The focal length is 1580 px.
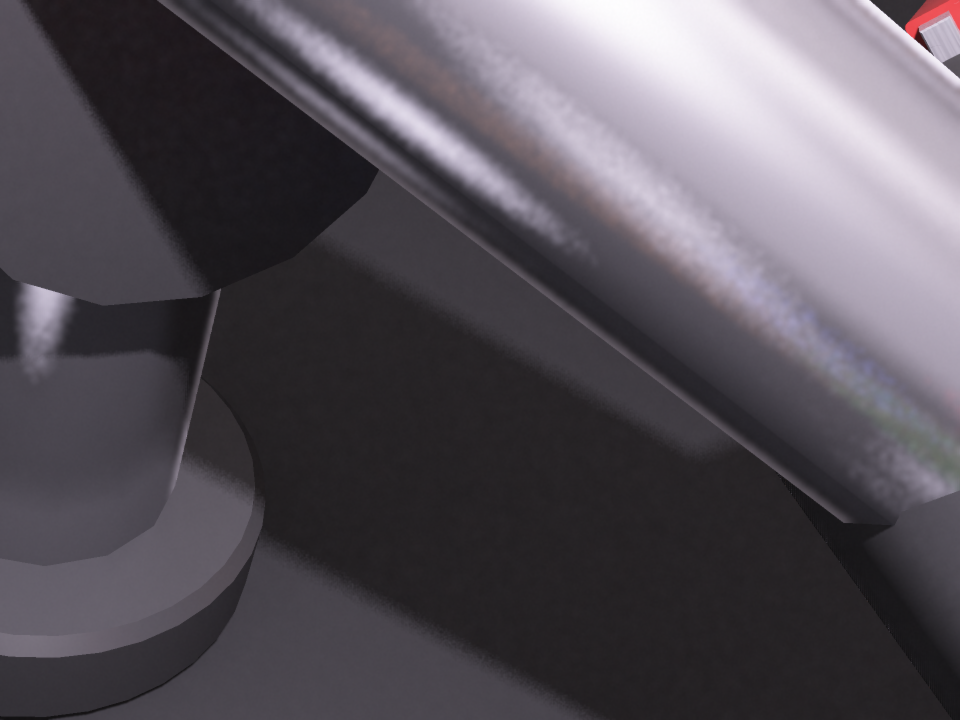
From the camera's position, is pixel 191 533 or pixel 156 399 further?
pixel 191 533

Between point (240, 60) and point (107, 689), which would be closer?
point (240, 60)

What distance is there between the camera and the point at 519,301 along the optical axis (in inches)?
24.91

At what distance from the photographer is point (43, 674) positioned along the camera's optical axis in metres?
0.419

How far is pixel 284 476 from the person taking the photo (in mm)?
528

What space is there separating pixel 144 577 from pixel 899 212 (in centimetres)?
25.3

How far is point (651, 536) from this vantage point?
1.825ft

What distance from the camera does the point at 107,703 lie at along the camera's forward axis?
17.30 inches

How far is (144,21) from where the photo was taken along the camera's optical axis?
0.301 m

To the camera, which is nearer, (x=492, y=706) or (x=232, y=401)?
(x=492, y=706)

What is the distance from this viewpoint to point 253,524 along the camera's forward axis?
46.4cm

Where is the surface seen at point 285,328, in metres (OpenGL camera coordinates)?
(-0.071, 0.012, -0.581)

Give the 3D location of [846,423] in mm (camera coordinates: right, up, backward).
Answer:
(64, -11, -275)

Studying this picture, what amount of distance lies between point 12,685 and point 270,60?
22.5 centimetres

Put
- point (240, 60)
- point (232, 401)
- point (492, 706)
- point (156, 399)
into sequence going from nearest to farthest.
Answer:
point (240, 60) → point (156, 399) → point (492, 706) → point (232, 401)

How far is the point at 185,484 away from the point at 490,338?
0.579 ft

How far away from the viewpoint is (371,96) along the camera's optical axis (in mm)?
259

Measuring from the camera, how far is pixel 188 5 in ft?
0.866

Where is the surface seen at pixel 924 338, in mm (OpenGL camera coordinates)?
(74, 4, -265)

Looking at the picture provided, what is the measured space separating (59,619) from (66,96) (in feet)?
0.551

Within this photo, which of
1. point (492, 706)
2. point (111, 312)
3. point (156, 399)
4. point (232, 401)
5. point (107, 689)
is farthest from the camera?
point (232, 401)

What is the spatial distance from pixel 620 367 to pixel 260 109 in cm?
31.4

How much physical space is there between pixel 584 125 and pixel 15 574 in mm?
243
